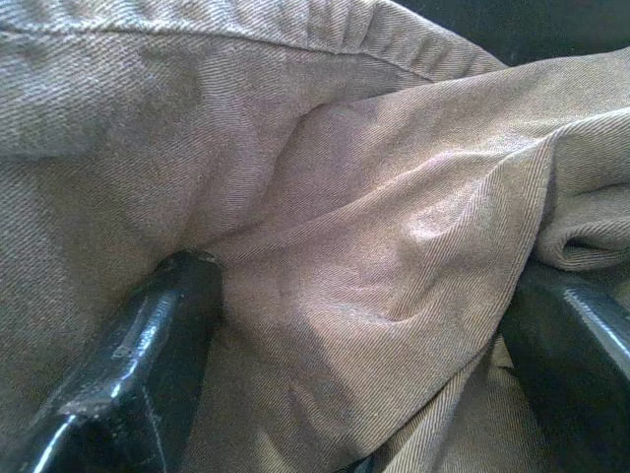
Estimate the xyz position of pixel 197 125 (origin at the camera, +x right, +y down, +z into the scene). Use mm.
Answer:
(-23, -20, 74)

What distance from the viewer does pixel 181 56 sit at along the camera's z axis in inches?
2.67

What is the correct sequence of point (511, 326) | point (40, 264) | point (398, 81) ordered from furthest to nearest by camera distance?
point (398, 81)
point (511, 326)
point (40, 264)

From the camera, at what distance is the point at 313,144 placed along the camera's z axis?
4.00 inches

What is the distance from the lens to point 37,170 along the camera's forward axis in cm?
6.1

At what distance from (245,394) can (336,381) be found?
2.3cm

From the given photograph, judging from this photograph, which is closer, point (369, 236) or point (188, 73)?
point (188, 73)

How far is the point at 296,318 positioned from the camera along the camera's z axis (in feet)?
0.293

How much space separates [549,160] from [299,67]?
0.054 m

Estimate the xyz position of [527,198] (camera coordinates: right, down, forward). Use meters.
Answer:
(0.040, -0.007, 0.078)

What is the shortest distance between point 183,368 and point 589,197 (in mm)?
85

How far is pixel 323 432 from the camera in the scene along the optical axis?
0.270ft

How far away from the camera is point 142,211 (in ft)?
0.246

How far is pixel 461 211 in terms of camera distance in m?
0.085

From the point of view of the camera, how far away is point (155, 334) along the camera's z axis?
2.54 inches

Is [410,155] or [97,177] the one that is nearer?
[97,177]

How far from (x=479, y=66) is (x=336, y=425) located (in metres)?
0.097

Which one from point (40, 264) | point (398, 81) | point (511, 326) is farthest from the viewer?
point (398, 81)

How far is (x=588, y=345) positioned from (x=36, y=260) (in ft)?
0.298

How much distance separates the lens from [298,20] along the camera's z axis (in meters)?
0.082

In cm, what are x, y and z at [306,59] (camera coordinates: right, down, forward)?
(-0.3, -3.9, 8.8)

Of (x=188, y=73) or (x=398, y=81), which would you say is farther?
(x=398, y=81)

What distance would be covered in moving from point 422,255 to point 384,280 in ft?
0.035
